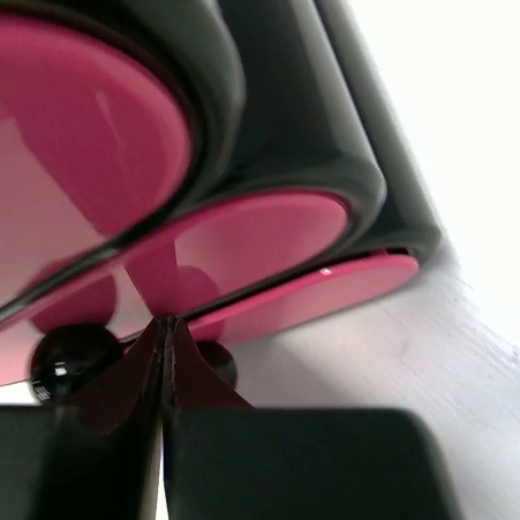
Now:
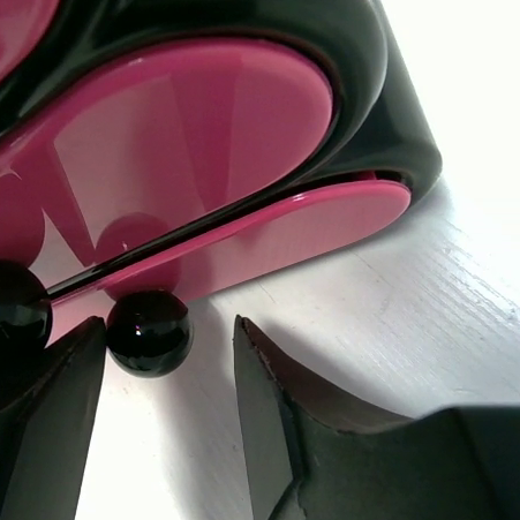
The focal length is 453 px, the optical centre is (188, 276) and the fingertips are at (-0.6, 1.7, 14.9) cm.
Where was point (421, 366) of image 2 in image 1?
[438, 401]
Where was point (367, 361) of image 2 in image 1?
[391, 398]
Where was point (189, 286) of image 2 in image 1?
[234, 335]
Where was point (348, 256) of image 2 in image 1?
[372, 306]
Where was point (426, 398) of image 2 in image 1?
[444, 429]
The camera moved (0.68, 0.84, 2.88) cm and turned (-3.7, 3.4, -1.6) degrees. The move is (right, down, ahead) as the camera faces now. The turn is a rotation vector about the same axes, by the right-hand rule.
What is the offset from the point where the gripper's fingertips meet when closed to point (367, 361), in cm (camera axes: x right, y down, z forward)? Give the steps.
Match in image 1: (391, 398)
Lens distortion: small, but the shift is too small to rely on once the turn is undone
Depth by eye ≈ 14.3 cm
Right of the camera = (x - centre x) * depth / focal length = (367 - 188) * 14.3 / 453 = 5.7 cm
Down from the camera = (y - centre y) * depth / focal length = (361 - 276) * 14.3 / 453 = 2.7 cm
From the fingertips = (right, down, depth) - fingertips = (5.7, 2.7, 14.3) - (-0.6, 1.7, 14.9) = (6.3, 1.0, -0.6) cm
If I closed now, would that point be between the fingertips? no
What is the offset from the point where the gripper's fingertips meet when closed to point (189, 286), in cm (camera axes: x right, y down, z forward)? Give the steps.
Match in image 1: (234, 335)
Lens distortion: small
Corrected for the turn = (234, 335) rotated by (3.7, -3.4, 1.6) degrees = (206, 306)
Parallax in y = 306 - 286 = 20 px
Pixels from centre = 306 - 276 = 30 px
Depth = (focal length * move down - pixels from centre * move ahead) / parallax = (453 * 0.84 - 30 * 2.88) / 20 = (380.52 - 86.4) / 20 = 294.12 / 20 = 14.7 cm
Right of the camera = (x - centre x) * depth / focal length = (189 - 188) * 14.7 / 453 = 0.0 cm
Down from the camera = (y - centre y) * depth / focal length = (286 - 276) * 14.7 / 453 = 0.3 cm
From the fingertips = (right, down, depth) - fingertips = (0.0, 0.3, 14.7) - (-0.6, 1.7, 14.9) = (0.6, -1.4, -0.2) cm
If I closed now, would that point be between the fingertips? maybe
